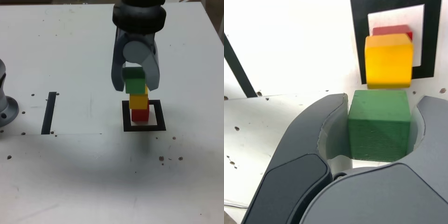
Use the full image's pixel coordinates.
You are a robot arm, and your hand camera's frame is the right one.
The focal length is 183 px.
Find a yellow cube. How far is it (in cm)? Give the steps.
Position in the image: (389, 61)
Edges: (365, 61), (413, 60)
Size in the image = sqrt((413 - 365)**2 + (61 - 60)**2) = 48 px
Actual size ~ 3.9 cm
Distance from the camera = focal length * actual size / size in the image = 183 * 3.9 / 48 = 14.9 cm
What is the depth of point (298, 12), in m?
0.215
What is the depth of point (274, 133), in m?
0.335
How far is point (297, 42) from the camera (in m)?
0.235
